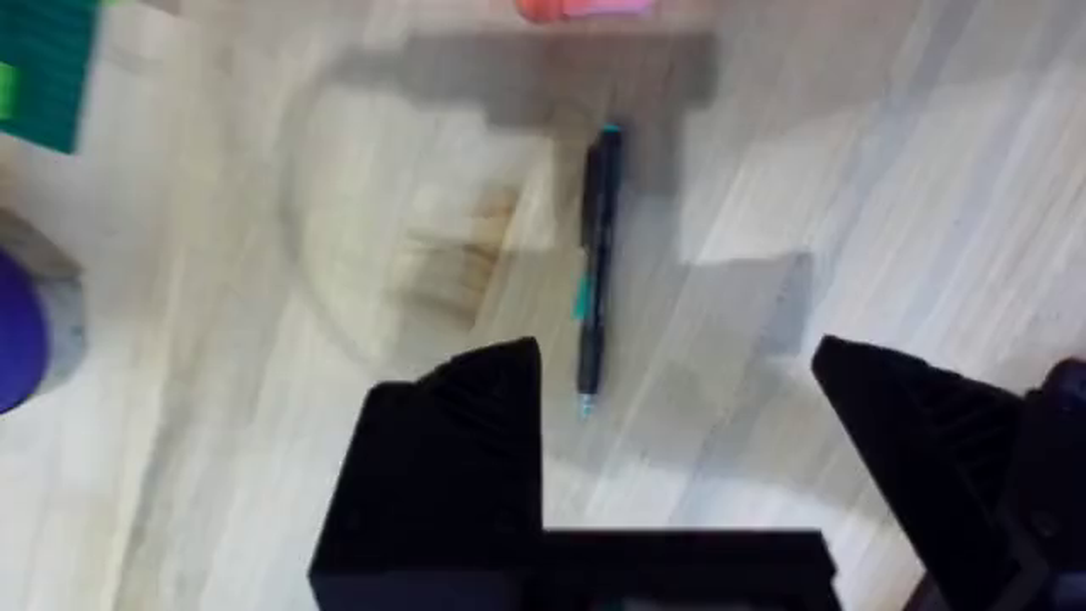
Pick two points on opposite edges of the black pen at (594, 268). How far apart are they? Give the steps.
True span ≈ 14.4 cm
Edge pixels: (580, 414), (608, 124)
Span in pixels = √((608 − 580)² + (414 − 124)²) = 291 px
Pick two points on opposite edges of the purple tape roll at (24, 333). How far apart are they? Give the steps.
True span ≈ 6.1 cm
Edge pixels: (23, 272), (23, 401)
Span in pixels = 401 − 272 = 129 px
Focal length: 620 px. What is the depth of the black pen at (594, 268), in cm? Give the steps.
Depth = focal length × true span ÷ span in pixels = 620 × 14.4 ÷ 291 = 30.7 cm
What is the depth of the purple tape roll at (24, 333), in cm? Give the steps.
Depth = focal length × true span ÷ span in pixels = 620 × 6.1 ÷ 129 = 29.3 cm
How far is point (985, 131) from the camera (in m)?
0.288
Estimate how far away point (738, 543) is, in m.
0.108
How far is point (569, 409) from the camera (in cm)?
32.3
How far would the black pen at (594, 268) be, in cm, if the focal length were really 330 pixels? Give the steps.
Depth = focal length × true span ÷ span in pixels = 330 × 14.4 ÷ 291 = 16.3 cm
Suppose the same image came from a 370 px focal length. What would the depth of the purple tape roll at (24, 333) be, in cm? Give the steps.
Depth = focal length × true span ÷ span in pixels = 370 × 6.1 ÷ 129 = 17.5 cm
